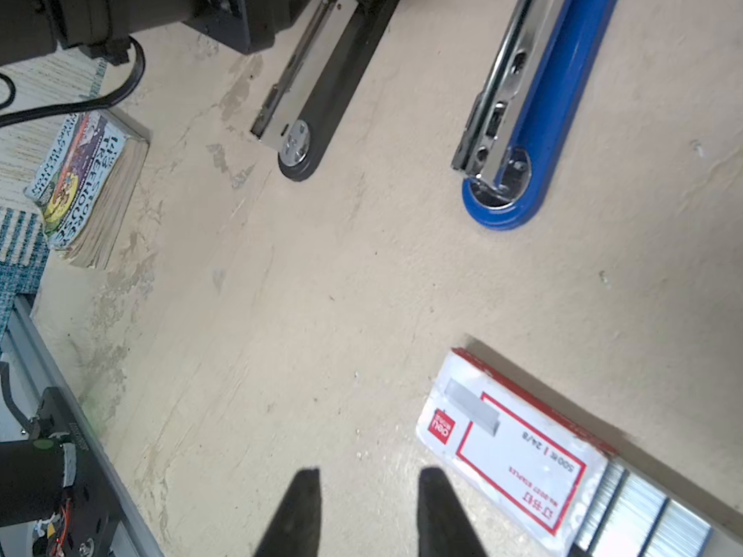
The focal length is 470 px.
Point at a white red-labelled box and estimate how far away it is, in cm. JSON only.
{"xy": [527, 457], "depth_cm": 17.3}
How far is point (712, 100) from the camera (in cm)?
16.7
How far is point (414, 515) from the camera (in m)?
0.210
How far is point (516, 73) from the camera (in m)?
0.188
